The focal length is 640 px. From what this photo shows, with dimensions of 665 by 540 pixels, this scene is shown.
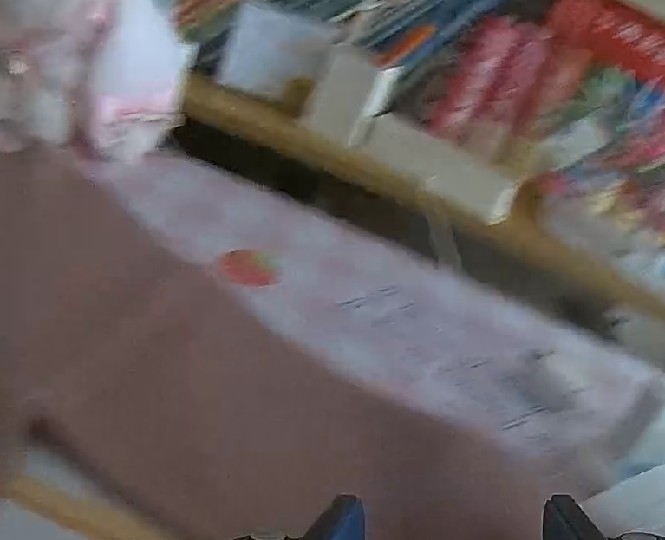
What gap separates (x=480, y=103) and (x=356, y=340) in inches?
9.56

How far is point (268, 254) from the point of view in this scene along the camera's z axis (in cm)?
41.5

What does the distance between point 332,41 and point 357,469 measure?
0.354 m

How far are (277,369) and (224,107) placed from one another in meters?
0.261

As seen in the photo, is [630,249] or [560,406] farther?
[630,249]

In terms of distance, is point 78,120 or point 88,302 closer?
point 88,302

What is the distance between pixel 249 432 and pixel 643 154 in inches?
14.12

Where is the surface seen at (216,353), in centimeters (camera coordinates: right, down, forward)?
(-5.8, 3.9, 31.4)

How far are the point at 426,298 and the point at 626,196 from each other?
18.8 centimetres

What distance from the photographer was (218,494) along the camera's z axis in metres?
0.245

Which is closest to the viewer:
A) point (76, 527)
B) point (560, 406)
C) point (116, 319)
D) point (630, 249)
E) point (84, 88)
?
point (76, 527)

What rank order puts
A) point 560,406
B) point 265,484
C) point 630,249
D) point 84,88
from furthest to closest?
point 630,249 > point 84,88 > point 560,406 > point 265,484

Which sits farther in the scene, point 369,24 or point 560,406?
point 369,24

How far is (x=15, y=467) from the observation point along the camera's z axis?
0.227 metres

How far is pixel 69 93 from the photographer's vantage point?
1.385 ft

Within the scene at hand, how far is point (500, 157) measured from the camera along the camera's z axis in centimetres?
51.3

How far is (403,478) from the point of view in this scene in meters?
0.278

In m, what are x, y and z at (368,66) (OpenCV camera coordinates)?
(0.024, -0.156, 0.479)

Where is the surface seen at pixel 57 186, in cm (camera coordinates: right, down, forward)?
(-17.0, -5.4, 37.2)

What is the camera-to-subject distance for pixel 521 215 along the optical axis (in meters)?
0.507

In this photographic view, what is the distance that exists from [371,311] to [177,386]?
0.497 feet

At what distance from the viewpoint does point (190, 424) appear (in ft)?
0.893

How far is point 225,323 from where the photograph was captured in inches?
13.18
